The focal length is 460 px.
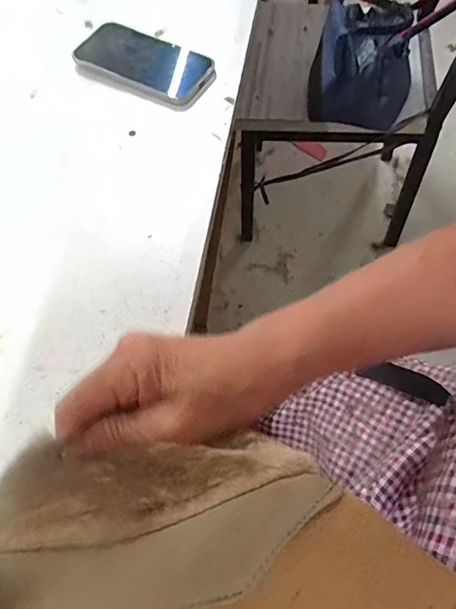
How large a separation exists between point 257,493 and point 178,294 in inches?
9.87

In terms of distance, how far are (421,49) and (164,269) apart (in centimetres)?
85.2

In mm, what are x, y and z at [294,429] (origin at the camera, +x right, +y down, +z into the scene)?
(77, 146, 535)

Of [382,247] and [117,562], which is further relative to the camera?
[382,247]

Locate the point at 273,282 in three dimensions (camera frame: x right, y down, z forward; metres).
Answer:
(0.115, -0.056, 1.169)

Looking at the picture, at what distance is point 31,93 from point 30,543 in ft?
1.694

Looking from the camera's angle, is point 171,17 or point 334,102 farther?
point 334,102

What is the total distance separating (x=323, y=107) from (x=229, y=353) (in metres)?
0.731

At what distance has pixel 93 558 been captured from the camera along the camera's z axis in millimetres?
135

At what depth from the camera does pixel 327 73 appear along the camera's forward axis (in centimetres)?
80.6

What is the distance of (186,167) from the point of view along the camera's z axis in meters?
0.457

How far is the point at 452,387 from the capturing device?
0.465 metres

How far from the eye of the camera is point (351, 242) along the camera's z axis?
4.063ft

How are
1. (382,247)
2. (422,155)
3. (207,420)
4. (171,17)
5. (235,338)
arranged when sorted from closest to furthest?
1. (207,420)
2. (235,338)
3. (171,17)
4. (422,155)
5. (382,247)

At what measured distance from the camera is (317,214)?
1.235 m

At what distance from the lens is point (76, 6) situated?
57.9 centimetres

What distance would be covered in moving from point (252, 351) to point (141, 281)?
0.180 m

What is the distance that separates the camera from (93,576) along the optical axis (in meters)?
0.133

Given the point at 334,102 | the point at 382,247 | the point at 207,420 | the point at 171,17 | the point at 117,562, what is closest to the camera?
the point at 117,562

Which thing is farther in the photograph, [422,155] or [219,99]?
[422,155]

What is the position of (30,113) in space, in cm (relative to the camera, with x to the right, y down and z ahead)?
(-21.6, -20.9, 50.1)

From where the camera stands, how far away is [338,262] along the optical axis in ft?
4.068

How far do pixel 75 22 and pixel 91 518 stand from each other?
23.96 inches
